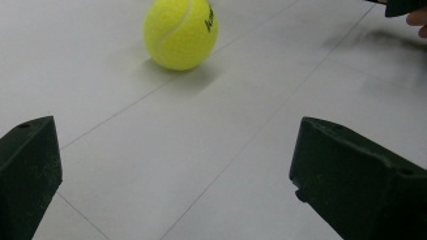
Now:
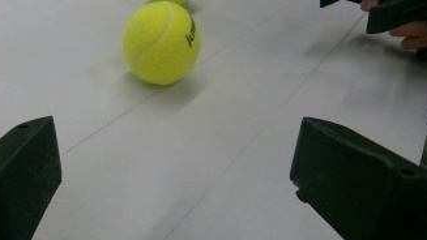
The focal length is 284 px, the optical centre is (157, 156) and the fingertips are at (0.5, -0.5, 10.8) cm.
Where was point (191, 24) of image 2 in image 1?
[209, 10]
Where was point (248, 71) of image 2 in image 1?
[261, 59]
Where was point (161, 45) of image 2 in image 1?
[182, 30]
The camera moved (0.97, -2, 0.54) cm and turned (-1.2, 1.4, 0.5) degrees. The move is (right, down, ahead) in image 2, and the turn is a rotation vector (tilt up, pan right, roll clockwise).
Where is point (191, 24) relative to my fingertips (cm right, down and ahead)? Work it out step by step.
Match in image 1: (209, 10)
Lens distortion: small
Without the rotation = (209, 10) rotated by (1.2, -1.4, -0.5) degrees = (201, 3)
Shift in y = 3 - 24 = -21 px
Pixels from centre = 3 - 156 = -153 px
Depth = (focal length * move down - pixels from centre * move ahead) / shift = (284 * (-2) - (-153) * 0.54) / (-21) = (-568 - (-82.62)) / (-21) = -485.38 / (-21) = 23.1 cm
Right of the camera = (x - centre x) * depth / focal length = (191 - 157) * 23.1 / 284 = 2.8 cm
Down from the camera = (y - centre y) * depth / focal length = (24 - 156) * 23.1 / 284 = -10.7 cm
From the fingertips = (right, down, depth) - fingertips = (2.8, -10.7, 23.1) - (0.5, -0.5, 10.8) = (2.3, -10.2, 12.3) cm
Between the fingers? no
